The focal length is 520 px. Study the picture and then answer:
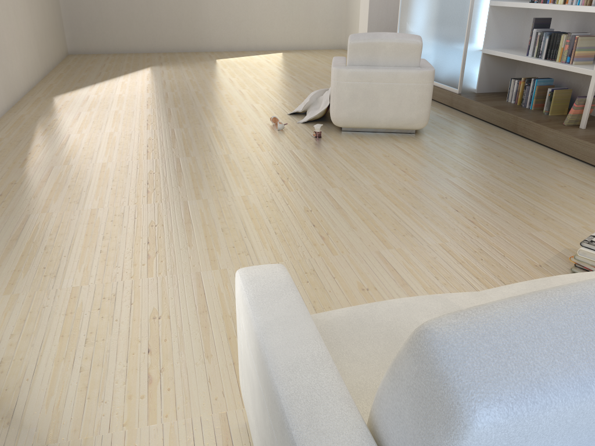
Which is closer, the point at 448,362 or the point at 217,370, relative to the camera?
the point at 448,362

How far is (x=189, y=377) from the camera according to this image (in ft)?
5.80

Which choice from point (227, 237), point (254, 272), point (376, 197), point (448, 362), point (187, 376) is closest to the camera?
point (448, 362)

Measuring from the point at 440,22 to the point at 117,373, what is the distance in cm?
538

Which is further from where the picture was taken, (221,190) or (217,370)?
(221,190)

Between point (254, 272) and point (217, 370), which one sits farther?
point (217, 370)

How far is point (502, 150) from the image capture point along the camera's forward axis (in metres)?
4.27

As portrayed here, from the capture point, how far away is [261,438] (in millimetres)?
1162

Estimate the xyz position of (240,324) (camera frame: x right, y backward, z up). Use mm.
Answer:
(-147, -1340, -264)

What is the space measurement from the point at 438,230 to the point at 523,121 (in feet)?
7.69

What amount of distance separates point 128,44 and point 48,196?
740 centimetres

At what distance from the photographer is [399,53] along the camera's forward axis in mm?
4418

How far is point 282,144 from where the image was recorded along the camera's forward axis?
4.35 meters

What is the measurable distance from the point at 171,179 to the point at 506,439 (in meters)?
3.20

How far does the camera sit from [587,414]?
24.6 inches

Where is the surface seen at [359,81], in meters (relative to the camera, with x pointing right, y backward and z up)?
(0.53, -4.45, 1.22)

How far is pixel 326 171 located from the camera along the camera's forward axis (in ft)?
12.3

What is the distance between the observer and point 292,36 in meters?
10.4

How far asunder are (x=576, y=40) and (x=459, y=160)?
1.55 metres

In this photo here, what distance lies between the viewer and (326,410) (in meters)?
0.88

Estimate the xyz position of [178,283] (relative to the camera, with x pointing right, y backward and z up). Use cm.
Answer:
(-54, -232, -27)

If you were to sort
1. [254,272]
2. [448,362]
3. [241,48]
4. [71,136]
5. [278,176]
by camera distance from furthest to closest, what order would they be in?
[241,48] → [71,136] → [278,176] → [254,272] → [448,362]

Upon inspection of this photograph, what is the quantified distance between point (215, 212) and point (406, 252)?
3.73 ft
